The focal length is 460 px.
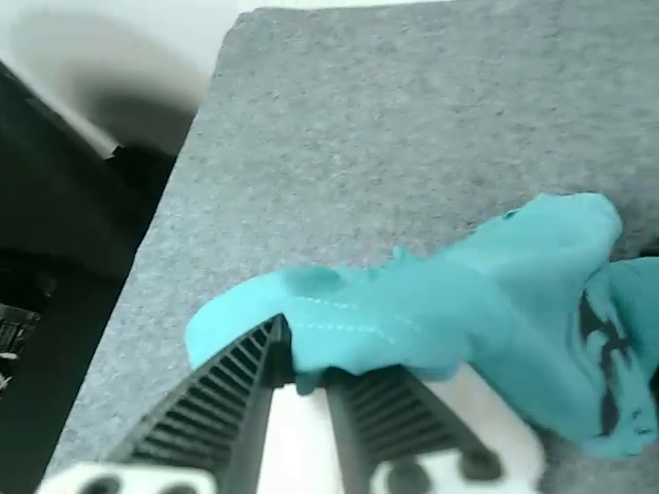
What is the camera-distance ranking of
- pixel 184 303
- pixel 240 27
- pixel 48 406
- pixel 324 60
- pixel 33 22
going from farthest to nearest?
1. pixel 48 406
2. pixel 33 22
3. pixel 240 27
4. pixel 324 60
5. pixel 184 303

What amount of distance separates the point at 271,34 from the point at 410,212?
282mm

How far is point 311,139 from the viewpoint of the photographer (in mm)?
450

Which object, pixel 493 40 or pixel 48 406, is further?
pixel 48 406

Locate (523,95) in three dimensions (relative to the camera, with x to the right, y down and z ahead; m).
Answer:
(0.163, -0.127, 0.388)

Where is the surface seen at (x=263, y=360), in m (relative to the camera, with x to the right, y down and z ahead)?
(-0.015, 0.027, 0.111)

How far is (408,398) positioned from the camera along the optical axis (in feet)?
0.316

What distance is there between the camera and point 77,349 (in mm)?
928

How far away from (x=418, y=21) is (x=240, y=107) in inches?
7.88

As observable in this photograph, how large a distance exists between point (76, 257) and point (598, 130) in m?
0.780

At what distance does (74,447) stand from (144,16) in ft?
1.742

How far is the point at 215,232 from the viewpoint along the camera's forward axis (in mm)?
451

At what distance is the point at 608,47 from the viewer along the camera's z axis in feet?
1.235

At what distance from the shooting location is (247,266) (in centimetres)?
42.4

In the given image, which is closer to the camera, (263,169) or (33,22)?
(263,169)

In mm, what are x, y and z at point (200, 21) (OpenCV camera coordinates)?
(-164, -292, 600)

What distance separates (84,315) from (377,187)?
2.575ft

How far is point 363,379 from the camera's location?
0.350 feet

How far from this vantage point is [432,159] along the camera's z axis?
0.397m

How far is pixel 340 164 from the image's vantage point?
0.428 metres

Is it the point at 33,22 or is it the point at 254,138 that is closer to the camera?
the point at 254,138

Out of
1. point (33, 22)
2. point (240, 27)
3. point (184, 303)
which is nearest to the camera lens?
point (184, 303)

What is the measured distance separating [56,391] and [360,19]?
88.3cm
